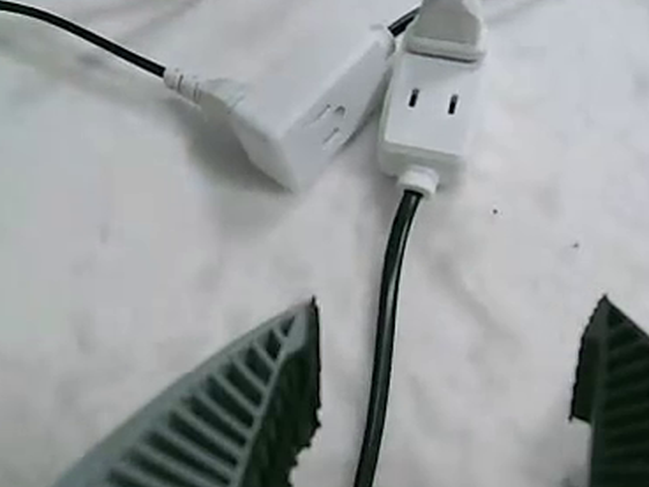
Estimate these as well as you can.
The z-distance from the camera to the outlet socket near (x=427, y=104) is 9.1in.
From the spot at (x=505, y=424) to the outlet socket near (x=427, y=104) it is 3.6in.
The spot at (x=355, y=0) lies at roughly 10.9in from the camera.
